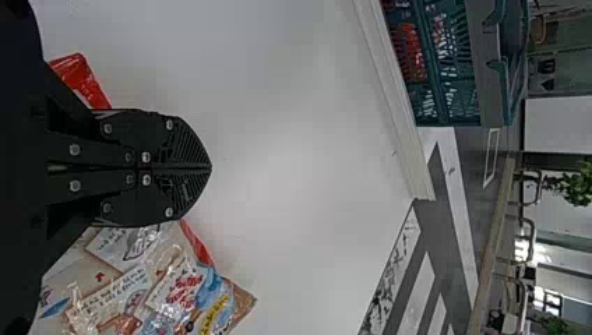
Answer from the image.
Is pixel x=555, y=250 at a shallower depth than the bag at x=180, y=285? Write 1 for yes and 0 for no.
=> 0
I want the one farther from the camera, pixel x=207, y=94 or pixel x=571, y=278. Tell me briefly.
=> Of pixel x=207, y=94 and pixel x=571, y=278, the one farther from the camera is pixel x=571, y=278.
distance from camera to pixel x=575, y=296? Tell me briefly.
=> The camera is separated from pixel x=575, y=296 by 32.4 ft.
